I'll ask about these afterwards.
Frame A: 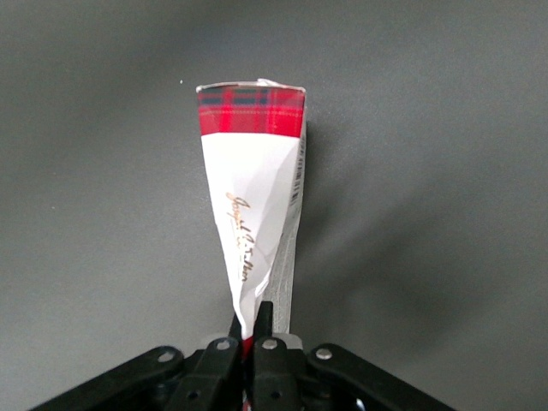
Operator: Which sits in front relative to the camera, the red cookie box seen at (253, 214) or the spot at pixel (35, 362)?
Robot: the red cookie box seen at (253, 214)
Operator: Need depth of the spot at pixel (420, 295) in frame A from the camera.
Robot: about 22.4 cm
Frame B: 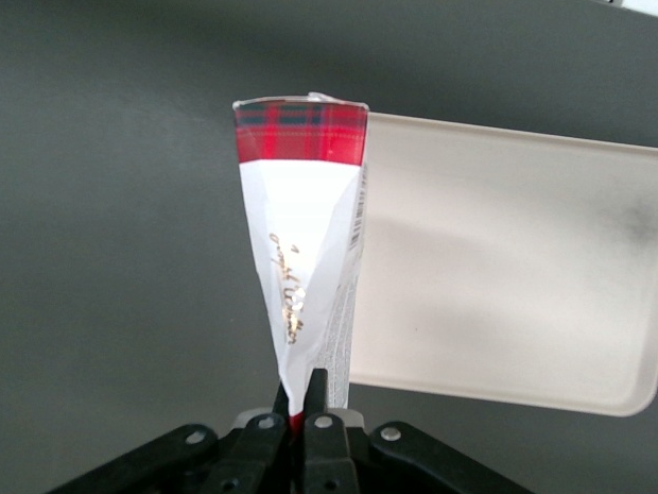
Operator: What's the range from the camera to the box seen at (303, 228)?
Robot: about 12.7 cm
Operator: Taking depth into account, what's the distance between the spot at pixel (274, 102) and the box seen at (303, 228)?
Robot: about 4.0 cm
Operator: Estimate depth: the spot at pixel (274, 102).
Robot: about 12.8 cm
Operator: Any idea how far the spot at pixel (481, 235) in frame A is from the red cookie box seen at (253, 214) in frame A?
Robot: about 16.8 cm
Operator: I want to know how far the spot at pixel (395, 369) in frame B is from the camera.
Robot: about 42.1 cm
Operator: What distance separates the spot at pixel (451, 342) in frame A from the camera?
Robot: about 22.5 cm
